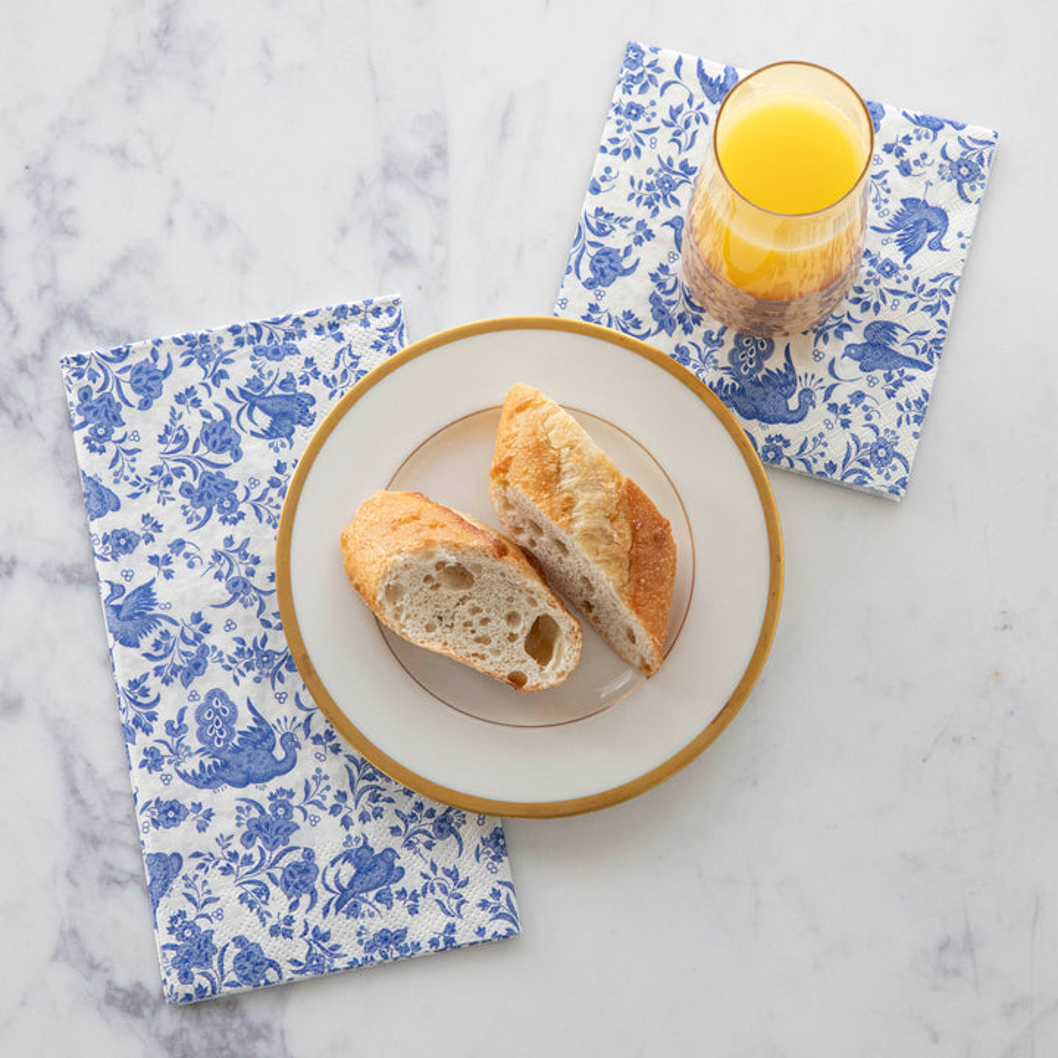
Measured across, the drinking glass at (x=779, y=200) comes to 5.3 centimetres.
The longest side of the bread slice at (x=584, y=525) is approximately 9.5 centimetres.
The bread slice at (x=584, y=525) has a depth from the camera of 51.2 centimetres.
The estimated width of the white plate at (x=453, y=468) is 16.3 centimetres.
